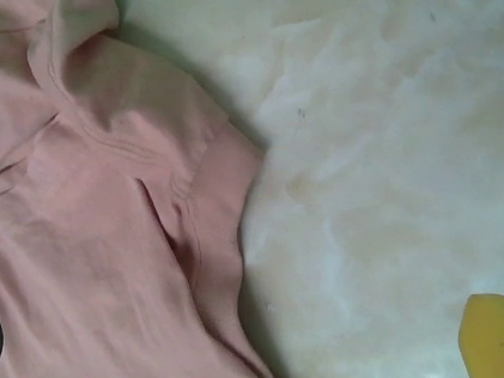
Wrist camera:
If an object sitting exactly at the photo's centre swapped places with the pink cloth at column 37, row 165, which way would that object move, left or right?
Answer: left
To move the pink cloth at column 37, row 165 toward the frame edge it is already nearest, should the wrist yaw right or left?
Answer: right
